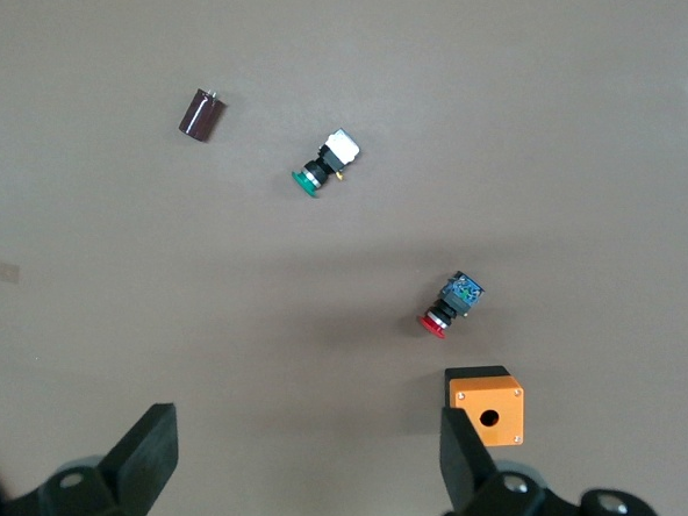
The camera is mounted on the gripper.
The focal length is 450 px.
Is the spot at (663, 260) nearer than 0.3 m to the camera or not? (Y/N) N
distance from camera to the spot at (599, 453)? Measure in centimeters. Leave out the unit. 58.5
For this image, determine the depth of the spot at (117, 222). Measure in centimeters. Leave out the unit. 54.2
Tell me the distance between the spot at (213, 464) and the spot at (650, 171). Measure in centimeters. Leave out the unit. 65.6
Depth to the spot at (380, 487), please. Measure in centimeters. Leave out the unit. 60.0
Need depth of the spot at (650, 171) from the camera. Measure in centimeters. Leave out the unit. 52.0
